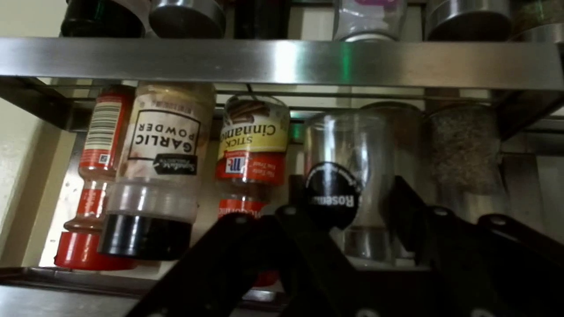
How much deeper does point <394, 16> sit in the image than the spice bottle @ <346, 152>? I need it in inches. 1.6 in
